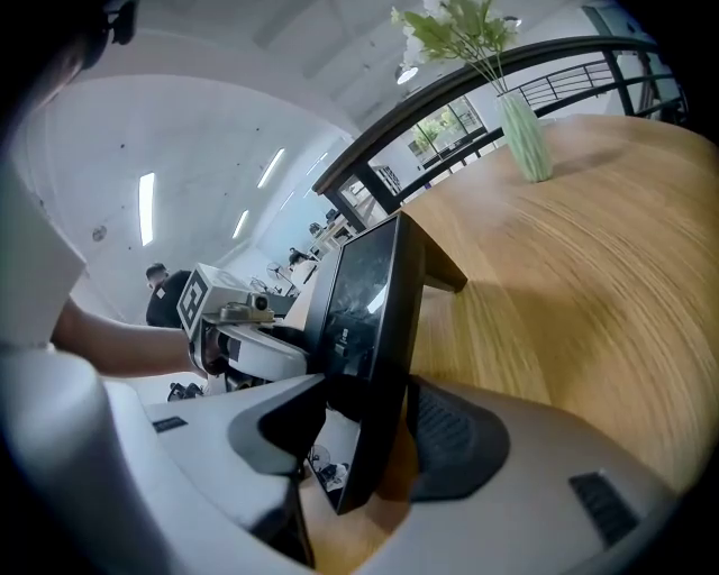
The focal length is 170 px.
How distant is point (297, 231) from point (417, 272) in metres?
5.521

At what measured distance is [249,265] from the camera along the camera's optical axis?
196.14 inches

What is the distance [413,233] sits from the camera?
99 mm

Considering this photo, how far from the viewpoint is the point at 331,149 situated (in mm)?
3630

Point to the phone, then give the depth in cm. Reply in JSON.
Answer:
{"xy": [376, 315], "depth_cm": 9.3}

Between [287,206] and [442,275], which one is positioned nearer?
[442,275]

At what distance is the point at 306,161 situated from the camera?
12.214 ft

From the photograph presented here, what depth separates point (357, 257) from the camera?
0.385 ft

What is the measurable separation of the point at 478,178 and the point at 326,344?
0.420m

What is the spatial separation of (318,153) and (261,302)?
504.9 cm

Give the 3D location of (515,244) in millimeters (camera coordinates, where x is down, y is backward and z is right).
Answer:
(-47, -134, 154)

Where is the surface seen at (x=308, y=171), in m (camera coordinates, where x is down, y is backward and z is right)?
(-3.195, -3.880, -1.441)

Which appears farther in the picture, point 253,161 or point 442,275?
point 253,161

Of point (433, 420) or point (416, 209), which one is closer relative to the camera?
point (433, 420)

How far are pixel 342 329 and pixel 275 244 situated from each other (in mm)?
6084

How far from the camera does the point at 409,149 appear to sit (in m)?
4.559

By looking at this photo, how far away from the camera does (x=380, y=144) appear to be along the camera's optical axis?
44.4 centimetres

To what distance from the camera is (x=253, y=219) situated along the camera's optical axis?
461.3 cm
